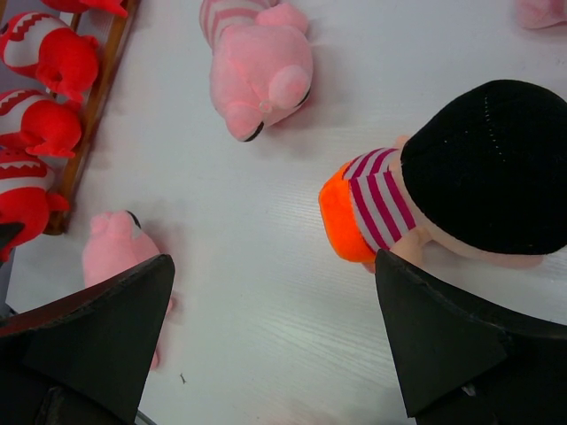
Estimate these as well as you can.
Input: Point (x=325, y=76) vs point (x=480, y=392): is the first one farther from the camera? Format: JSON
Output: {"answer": true}
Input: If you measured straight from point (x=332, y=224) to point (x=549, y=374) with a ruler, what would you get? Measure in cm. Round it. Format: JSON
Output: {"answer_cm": 20}
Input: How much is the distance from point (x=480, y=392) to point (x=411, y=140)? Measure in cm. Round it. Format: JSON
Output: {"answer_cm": 18}
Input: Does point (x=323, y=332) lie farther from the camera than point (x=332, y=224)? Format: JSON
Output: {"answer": true}
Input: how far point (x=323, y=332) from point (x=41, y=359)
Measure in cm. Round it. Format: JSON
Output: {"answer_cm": 28}
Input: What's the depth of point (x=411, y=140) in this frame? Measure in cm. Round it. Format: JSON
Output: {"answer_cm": 22}
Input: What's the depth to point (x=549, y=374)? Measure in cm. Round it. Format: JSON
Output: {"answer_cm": 5}
